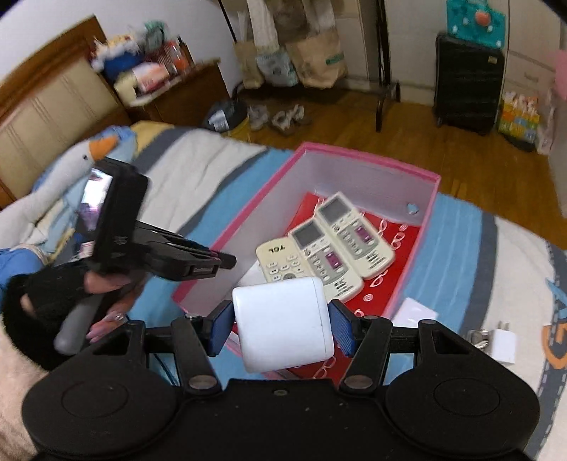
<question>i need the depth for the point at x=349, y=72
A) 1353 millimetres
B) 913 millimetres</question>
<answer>A</answer>
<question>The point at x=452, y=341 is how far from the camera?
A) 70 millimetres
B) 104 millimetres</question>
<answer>A</answer>
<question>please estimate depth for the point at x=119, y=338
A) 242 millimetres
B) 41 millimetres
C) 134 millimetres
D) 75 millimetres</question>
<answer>D</answer>
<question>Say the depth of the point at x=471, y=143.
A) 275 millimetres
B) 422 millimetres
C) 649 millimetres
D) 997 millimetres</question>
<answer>D</answer>
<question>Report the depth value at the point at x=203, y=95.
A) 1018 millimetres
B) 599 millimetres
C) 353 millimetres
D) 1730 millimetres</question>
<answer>A</answer>
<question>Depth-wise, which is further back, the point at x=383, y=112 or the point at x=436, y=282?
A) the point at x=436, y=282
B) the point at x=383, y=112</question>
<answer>B</answer>
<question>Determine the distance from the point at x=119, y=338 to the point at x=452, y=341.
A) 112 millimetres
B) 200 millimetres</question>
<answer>A</answer>
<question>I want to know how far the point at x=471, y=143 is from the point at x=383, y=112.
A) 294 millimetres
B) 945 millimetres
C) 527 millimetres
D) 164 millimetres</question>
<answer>C</answer>
